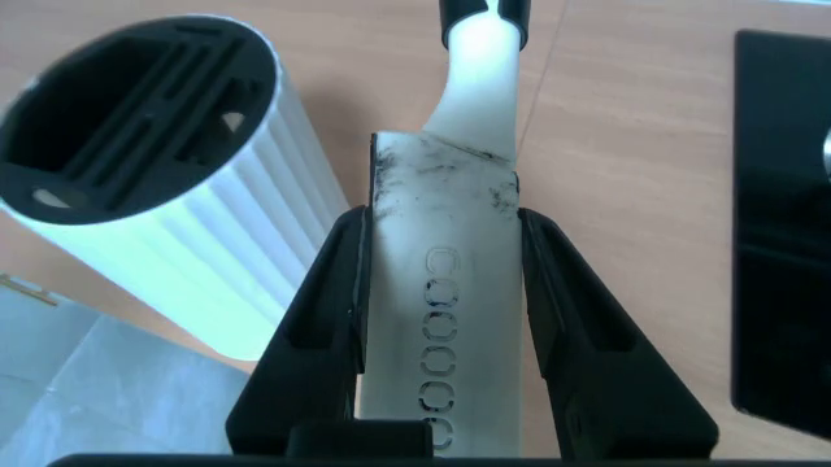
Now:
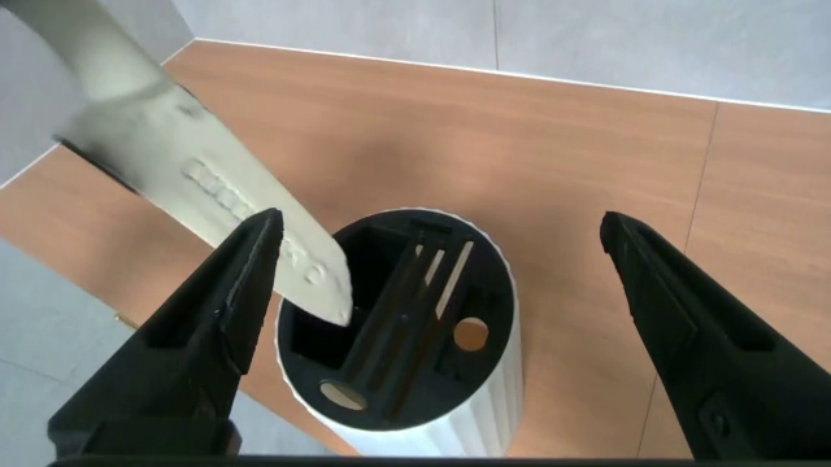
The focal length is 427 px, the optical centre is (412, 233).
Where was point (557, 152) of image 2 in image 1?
[417, 32]
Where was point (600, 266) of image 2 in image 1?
hidden
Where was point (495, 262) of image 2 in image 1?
[263, 55]
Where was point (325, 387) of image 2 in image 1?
[39, 192]
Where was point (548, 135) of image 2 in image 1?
[409, 17]
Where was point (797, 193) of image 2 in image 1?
[634, 60]
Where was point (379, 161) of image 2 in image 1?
hidden
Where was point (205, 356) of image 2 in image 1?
on the gripper
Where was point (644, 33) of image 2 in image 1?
out of view
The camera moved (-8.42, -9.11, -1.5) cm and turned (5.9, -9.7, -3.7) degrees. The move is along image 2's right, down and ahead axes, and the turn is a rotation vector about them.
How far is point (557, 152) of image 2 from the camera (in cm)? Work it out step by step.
Same point in image 1: (417, 32)
Lens distortion: small
Corrected for the turn = (417, 32) rotated by (-5.9, 9.7, 3.7) degrees = (500, 83)
Parallax in y = 83 - 152 = -69 px
Pixels from centre = 83 - 233 = -150 px
Depth = (focal length × move down - pixels from centre × move ahead) / parallax = (427 × (-9.11) - (-150) × (-1.5)) / (-69) = (-3889.97 - 225) / (-69) = -4114.97 / (-69) = 59.6 cm
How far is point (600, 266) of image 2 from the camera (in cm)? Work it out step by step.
Same point in image 1: hidden, so can't triangulate
Estimated depth ≈ 47.4 cm
